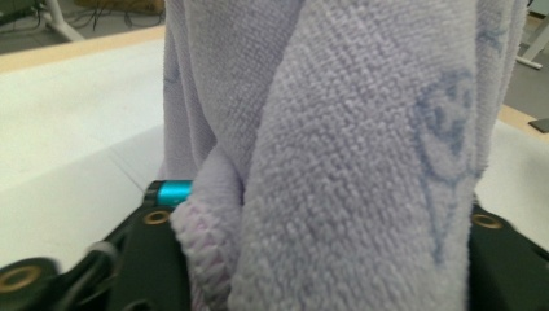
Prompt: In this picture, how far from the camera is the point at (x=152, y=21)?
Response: 179.7 cm

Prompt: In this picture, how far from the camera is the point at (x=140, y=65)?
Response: 26.8 cm

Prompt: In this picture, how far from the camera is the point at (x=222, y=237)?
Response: 6.4 cm

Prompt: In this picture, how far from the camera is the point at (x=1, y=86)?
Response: 21.4 cm

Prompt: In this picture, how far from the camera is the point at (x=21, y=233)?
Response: 13.9 cm

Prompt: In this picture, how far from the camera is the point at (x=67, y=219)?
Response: 14.9 cm

